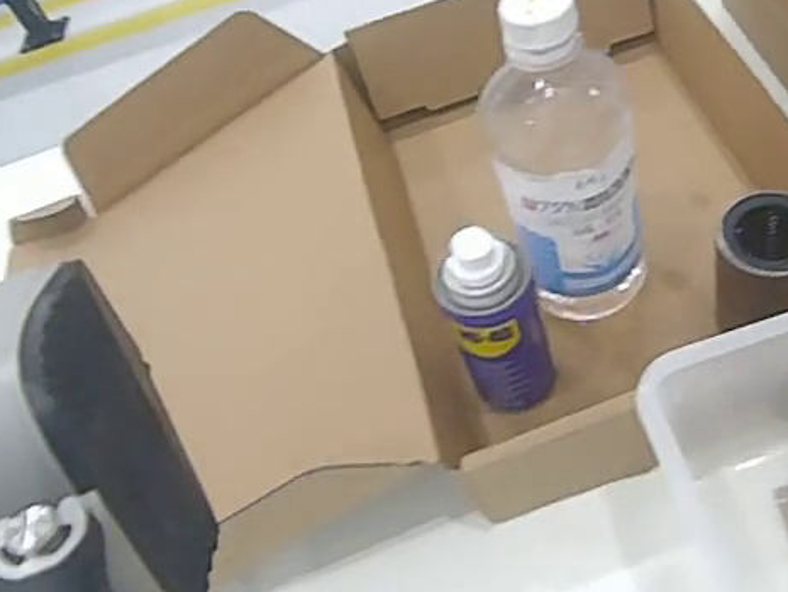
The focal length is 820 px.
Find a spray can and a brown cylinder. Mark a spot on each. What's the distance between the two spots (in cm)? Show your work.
Spray can: pixel (483, 285), depth ≈ 34.6 cm
Brown cylinder: pixel (770, 248), depth ≈ 39.1 cm
Offset across the image ≈ 13.7 cm
Depth offset = 39.1 − 34.6 = 4.5 cm
Straight-line distance = √(offset across the image² + depth offset²) = √(13.7² + 4.5²) = 14.4 cm
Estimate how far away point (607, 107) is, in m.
0.350
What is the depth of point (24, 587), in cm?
7.8
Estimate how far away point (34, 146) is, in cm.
202.8
